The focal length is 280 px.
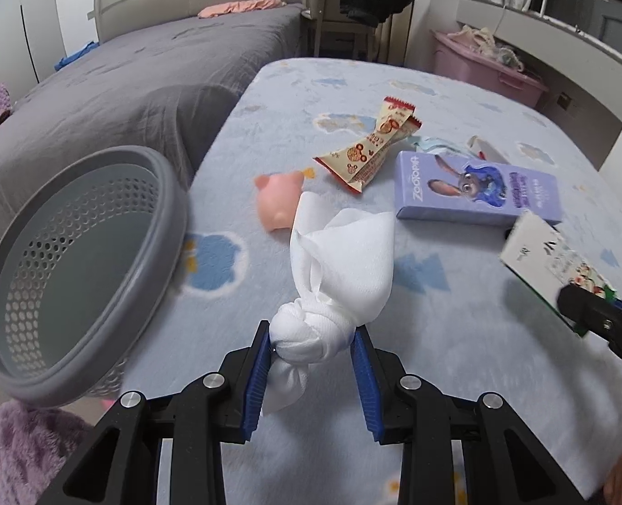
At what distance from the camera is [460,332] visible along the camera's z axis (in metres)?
0.153

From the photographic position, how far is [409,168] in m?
0.183

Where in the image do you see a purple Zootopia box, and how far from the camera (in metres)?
(476, 185), 0.176 metres

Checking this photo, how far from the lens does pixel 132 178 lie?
253 mm

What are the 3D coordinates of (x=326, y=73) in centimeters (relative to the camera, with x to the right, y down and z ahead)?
(2.5, -30.5, 40.7)

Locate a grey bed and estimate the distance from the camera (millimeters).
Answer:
(129, 80), 347 millimeters

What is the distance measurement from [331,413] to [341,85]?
1.374 feet

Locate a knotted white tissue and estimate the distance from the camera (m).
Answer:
(339,263), 0.117 m

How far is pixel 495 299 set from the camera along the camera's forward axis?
6.57 inches

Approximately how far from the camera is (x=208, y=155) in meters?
0.253

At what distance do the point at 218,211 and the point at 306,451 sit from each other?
0.174 meters

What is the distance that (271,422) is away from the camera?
0.123 meters

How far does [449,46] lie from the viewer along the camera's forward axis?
92.9 cm

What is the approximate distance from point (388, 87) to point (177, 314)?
16.93 inches

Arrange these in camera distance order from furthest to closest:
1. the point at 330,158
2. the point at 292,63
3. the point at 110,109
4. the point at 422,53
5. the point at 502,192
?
the point at 422,53
the point at 292,63
the point at 110,109
the point at 330,158
the point at 502,192

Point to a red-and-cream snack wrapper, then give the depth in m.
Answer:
(371, 145), 0.218 m

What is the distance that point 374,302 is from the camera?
4.46 inches

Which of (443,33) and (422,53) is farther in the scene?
(422,53)

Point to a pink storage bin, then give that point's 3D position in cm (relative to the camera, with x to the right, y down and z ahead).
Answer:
[489, 67], at (75.4, -79.3, 81.2)

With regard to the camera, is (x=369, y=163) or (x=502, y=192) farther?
(x=369, y=163)

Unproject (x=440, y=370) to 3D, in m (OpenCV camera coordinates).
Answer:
(0.075, 0.068, 0.139)

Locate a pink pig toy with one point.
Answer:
[277, 201]

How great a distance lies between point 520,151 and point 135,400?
1.546 feet
